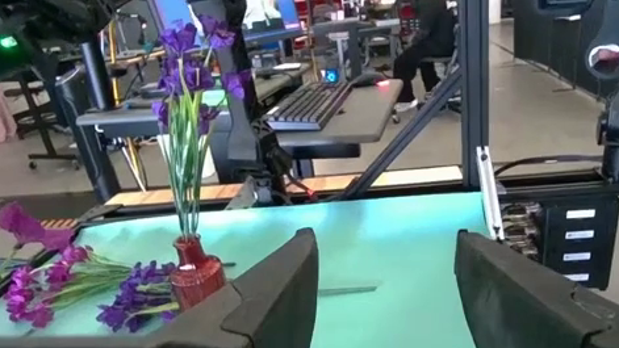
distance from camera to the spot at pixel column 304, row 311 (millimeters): 87
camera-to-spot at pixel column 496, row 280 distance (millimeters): 79
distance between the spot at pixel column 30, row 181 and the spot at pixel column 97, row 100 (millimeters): 3284
